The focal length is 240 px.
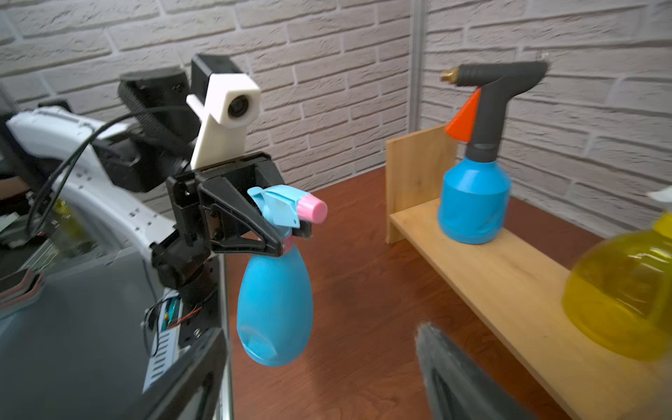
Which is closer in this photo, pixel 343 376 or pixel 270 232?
pixel 270 232

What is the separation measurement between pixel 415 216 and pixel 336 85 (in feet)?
1.538

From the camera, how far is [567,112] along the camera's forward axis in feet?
1.589

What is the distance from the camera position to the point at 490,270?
0.355 meters

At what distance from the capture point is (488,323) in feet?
0.986

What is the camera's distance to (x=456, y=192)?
37.2 cm

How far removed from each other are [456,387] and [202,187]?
195 millimetres

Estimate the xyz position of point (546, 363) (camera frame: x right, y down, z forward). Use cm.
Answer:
(24.1, 15.9, 25.5)

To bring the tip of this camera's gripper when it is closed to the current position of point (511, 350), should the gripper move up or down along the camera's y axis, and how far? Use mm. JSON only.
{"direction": "down", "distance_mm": 107}

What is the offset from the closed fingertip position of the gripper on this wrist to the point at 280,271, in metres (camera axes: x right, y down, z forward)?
(-0.040, 0.003, 0.115)

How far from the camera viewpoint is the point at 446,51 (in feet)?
2.276

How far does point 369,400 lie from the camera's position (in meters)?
0.313

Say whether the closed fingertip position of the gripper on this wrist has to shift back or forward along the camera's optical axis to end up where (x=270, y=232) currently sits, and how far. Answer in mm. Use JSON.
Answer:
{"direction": "forward", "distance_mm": 84}

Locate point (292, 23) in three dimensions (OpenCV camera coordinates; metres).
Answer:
(-0.083, -0.451, 0.626)

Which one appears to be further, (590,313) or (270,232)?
(590,313)

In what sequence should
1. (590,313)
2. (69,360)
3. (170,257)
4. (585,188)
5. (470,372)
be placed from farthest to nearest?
(585,188) → (69,360) → (170,257) → (590,313) → (470,372)

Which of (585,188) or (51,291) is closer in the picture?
(585,188)

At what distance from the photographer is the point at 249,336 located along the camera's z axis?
0.217 metres

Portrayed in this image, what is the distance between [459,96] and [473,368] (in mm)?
807

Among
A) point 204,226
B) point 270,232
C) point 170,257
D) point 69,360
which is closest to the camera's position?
point 270,232

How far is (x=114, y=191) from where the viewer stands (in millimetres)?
399

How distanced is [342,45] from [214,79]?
64.2 centimetres

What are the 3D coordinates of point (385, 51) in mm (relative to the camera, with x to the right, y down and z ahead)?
(194, -454, 742)

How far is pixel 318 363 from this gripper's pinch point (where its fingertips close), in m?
0.315

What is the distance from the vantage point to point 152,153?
0.271 meters

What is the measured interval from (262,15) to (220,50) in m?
0.134

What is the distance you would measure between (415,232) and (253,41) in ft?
1.940
